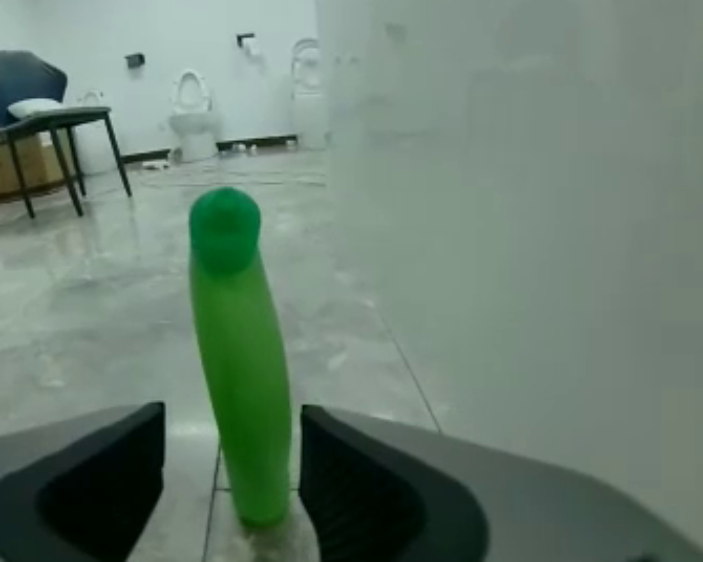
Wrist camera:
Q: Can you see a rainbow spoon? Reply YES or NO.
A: NO.
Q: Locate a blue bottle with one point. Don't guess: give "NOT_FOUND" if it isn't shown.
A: NOT_FOUND
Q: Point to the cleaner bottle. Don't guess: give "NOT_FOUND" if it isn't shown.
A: x=242, y=347
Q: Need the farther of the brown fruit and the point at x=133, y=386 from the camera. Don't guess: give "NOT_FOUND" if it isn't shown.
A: NOT_FOUND
